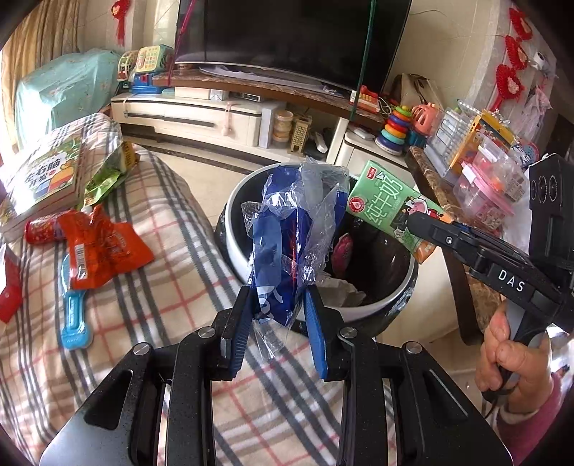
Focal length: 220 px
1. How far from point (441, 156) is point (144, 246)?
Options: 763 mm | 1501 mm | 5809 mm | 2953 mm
763 mm
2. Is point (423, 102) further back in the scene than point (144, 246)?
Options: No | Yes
Yes
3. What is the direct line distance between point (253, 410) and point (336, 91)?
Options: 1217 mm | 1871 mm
1217 mm
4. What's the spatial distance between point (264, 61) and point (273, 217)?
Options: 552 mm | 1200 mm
1200 mm
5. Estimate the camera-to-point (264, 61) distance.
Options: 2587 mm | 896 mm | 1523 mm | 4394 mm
896 mm
